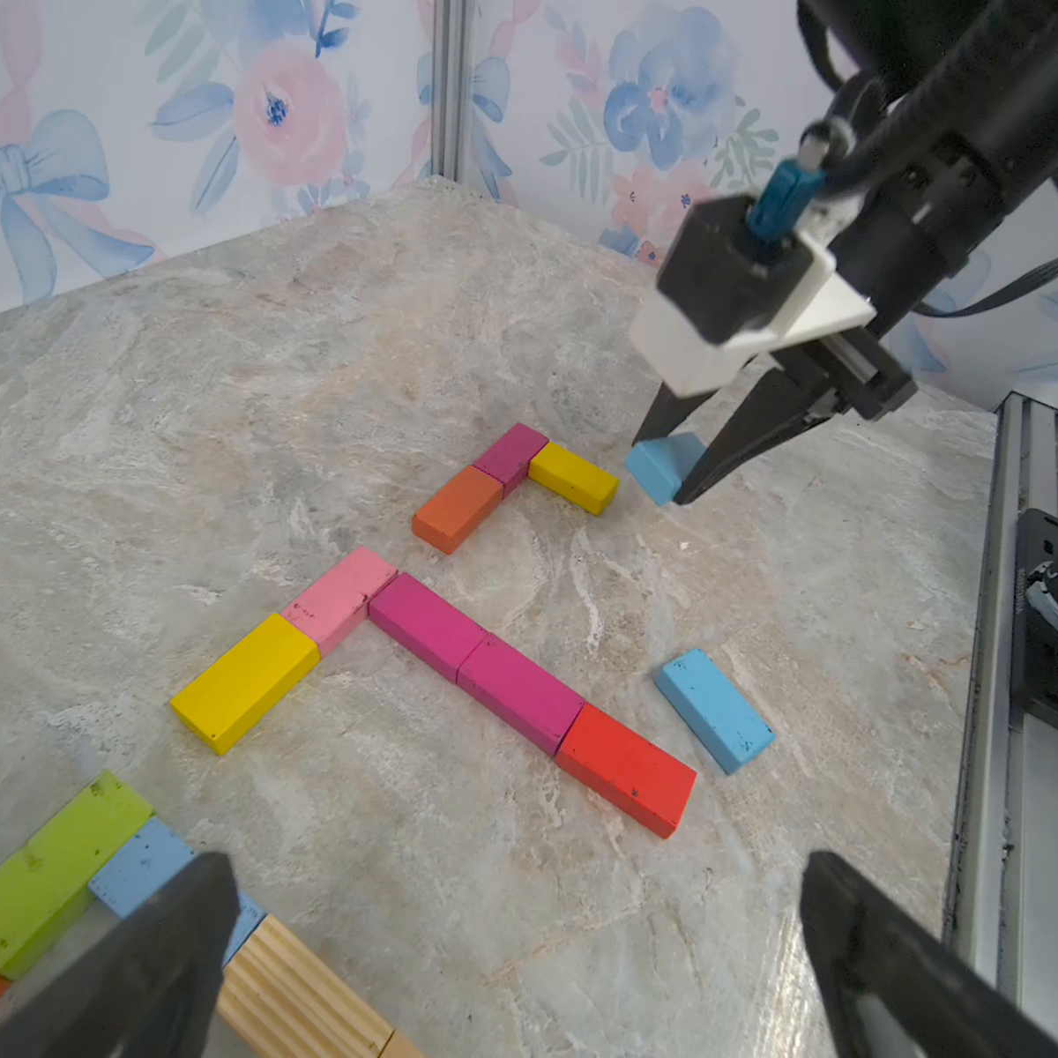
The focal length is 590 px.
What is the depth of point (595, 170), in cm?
71.0
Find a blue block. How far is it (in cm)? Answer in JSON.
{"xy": [735, 733], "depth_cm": 29.5}
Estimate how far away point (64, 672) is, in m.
0.28
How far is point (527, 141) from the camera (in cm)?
73.9
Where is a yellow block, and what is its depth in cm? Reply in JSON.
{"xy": [259, 670], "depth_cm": 28.2}
